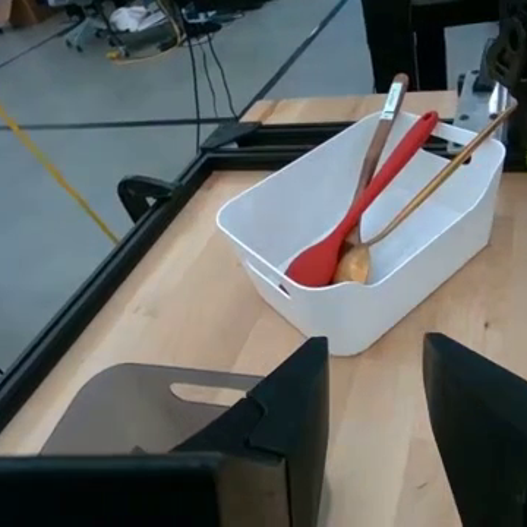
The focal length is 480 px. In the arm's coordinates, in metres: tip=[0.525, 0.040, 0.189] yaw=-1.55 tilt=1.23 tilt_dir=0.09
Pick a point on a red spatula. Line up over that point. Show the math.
Red spatula: at (359, 205)
Where the gripper would land: below the picture
Offset right in the picture ≈ -0.008 m
Offset up in the picture ≈ 0.244 m
Picture right, in the arm's axes = (cos(yaw), sin(yaw)) = (cos(-1.55), sin(-1.55)) = (0.021, -1.000)
Picture up, in the arm's axes = (-sin(yaw), cos(yaw)) = (1.000, 0.021)
Move = offset right × picture right + offset up × picture up = -0.008 × (0.021, -1.000) + 0.244 × (1.000, 0.021) = (0.244, 0.013) m
Target = tip + move = (0.525, 0.040) + (0.244, 0.013) = (0.769, 0.053) m
Length of the move = √(0.244² + 0.013²) = 0.244 m
Lined up before moving (within 0.02 m)? 0.244 ≥ 0.02, so no
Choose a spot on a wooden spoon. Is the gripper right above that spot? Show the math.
Wooden spoon: at (425, 191)
Where the gripper would land: below the picture
Offset right in the picture ≈ 0.042 m
Offset up in the picture ≈ 0.233 m
Picture right, in the arm's axes = (cos(yaw), sin(yaw)) = (cos(-1.55), sin(-1.55)) = (0.021, -1.000)
Picture up, in the arm's axes = (-sin(yaw), cos(yaw)) = (1.000, 0.021)
Move = offset right × picture right + offset up × picture up = 0.042 × (0.021, -1.000) + 0.233 × (1.000, 0.021) = (0.234, -0.037) m
Target = tip + move = (0.525, 0.040) + (0.234, -0.037) = (0.759, 0.003) m
Length of the move = √(0.234² + (-0.037)²) = 0.237 m
Lined up (within 0.02 m)? 0.237 ≥ 0.02, so no
